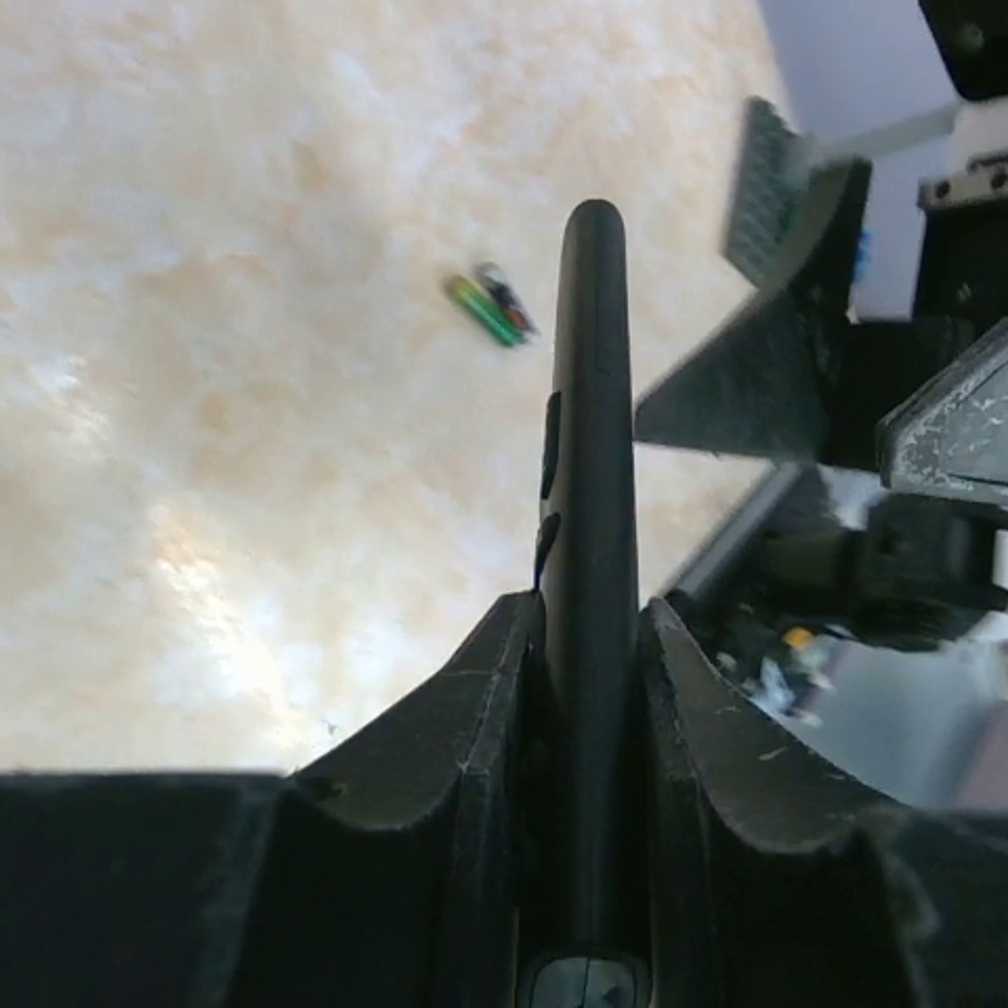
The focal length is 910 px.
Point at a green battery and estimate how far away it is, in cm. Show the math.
Position in the image: (469, 295)
Edges: (449, 278), (519, 341)
Size in the image = sqrt((519 - 449)^2 + (341 - 278)^2) = 94 px
Real size ≈ 4.5 cm
Depth = focal length * real size / size in the image = 910 * 4.5 / 94 = 43.6 cm
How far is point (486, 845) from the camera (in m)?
0.082
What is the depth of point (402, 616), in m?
0.394
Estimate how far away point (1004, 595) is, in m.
0.476
